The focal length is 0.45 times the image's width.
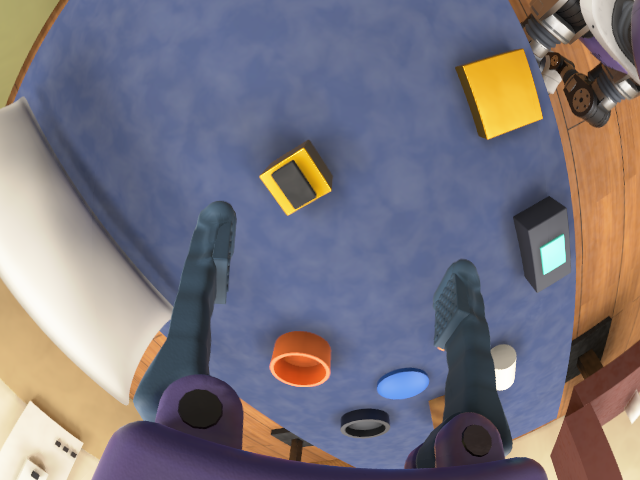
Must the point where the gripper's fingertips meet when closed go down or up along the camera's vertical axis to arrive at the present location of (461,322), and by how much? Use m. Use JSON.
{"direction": "down", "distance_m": 0.024}

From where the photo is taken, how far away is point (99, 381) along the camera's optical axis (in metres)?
0.296

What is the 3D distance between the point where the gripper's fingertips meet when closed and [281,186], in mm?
203

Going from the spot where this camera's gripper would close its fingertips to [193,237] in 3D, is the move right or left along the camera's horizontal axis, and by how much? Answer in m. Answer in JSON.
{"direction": "left", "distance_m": 0.059}

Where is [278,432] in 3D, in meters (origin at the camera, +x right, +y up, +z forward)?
(-0.383, -1.774, 2.257)

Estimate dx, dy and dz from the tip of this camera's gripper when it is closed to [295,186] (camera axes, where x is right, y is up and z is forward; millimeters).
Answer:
(-38, 67, 183)

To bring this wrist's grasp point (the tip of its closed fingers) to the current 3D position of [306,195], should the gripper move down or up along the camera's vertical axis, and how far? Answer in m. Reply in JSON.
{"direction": "up", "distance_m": 0.057}

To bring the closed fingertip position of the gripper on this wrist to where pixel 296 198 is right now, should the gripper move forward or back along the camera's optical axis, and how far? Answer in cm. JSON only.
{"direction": "forward", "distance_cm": 18.9}

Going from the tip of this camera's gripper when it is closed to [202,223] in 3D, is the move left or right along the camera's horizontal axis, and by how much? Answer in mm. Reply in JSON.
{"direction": "left", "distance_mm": 58}

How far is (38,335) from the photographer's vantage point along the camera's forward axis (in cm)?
178.6

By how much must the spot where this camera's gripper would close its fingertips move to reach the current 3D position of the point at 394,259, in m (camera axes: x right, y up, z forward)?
(0.105, -0.023, 0.304)

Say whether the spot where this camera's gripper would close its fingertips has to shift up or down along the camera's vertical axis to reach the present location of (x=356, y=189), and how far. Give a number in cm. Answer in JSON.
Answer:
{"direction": "up", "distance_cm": 7.6}

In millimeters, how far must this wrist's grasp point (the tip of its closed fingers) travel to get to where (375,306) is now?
378

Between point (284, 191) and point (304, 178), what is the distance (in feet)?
0.089

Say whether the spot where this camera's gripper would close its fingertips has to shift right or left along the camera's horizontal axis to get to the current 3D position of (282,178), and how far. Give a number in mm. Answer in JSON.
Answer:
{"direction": "left", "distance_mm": 52}

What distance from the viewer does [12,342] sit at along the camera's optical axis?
58.39 inches

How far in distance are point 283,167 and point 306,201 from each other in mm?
47

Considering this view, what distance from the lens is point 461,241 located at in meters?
0.417

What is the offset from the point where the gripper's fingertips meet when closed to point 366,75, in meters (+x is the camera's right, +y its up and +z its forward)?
(0.046, 0.210, 0.180)

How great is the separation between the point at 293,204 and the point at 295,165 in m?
0.046
